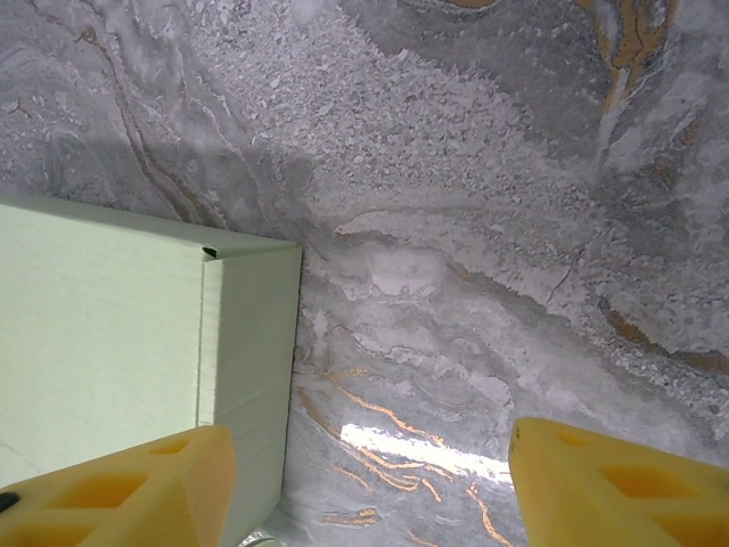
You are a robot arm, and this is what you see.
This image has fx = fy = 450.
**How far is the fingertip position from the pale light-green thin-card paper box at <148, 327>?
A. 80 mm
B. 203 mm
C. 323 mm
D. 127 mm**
A

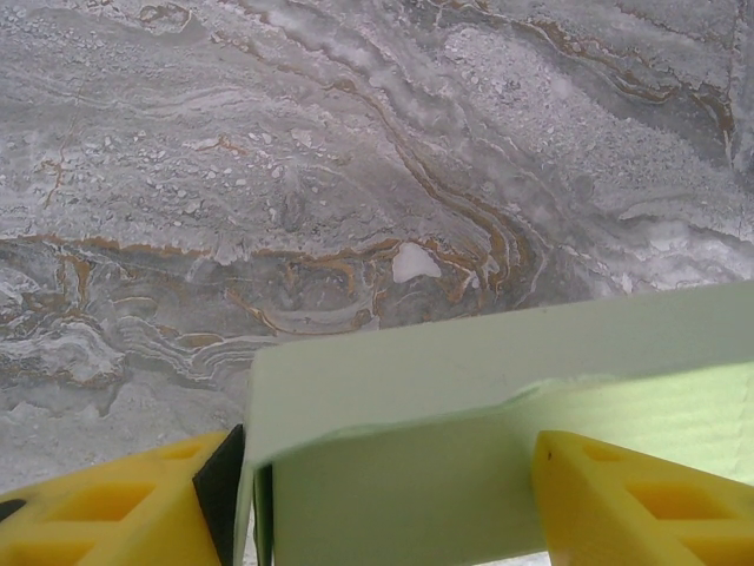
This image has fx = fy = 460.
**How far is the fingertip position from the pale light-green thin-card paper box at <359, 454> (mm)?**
13 mm

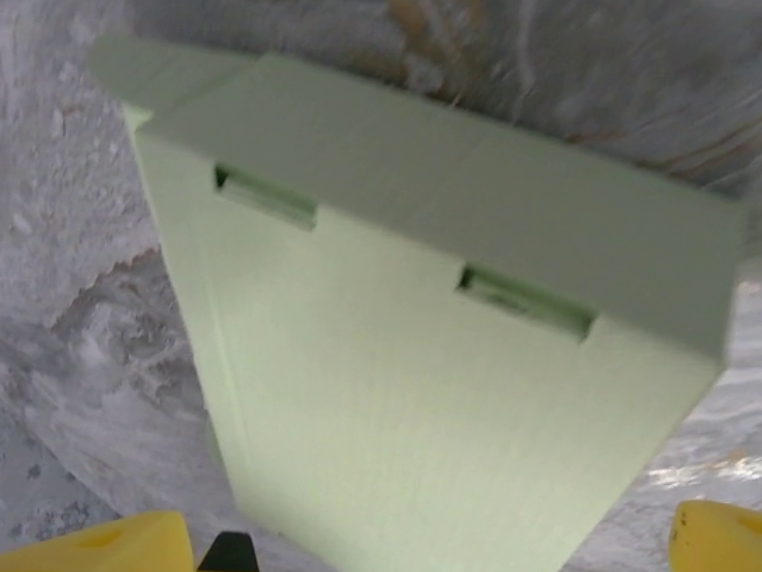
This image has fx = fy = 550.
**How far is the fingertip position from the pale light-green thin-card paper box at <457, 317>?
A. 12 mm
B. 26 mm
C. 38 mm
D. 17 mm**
C

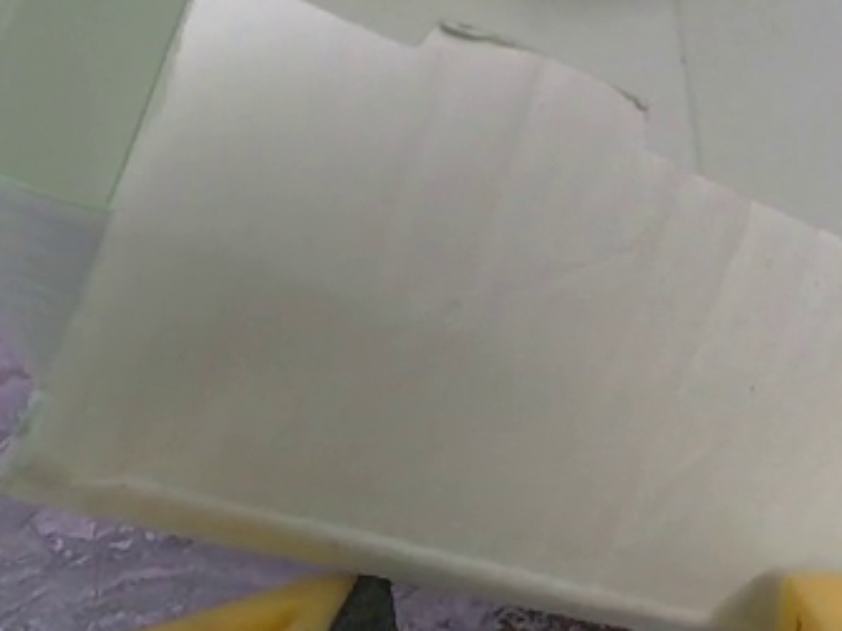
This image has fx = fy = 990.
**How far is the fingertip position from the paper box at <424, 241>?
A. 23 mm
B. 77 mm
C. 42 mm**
C

